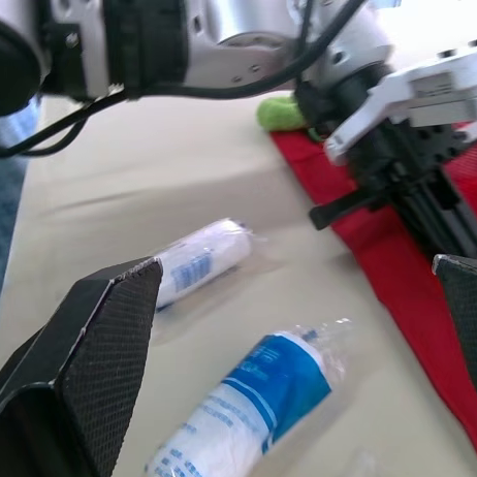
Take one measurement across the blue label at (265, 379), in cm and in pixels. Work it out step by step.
Physical size ≈ 3.5 cm
Opposite edges: (245, 357), (300, 418)
Apparent size = √((300 - 245)² + (418 - 357)²) = 82 px
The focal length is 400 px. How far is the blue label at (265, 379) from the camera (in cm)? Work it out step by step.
Distance = focal length × physical size / apparent size = 400 × 3.5 / 82 = 17.1 cm
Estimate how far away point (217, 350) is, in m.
0.207
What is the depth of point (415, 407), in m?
0.182
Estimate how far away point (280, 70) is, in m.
0.223
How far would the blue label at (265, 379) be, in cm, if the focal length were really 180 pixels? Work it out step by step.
Distance = focal length × physical size / apparent size = 180 × 3.5 / 82 = 7.7 cm
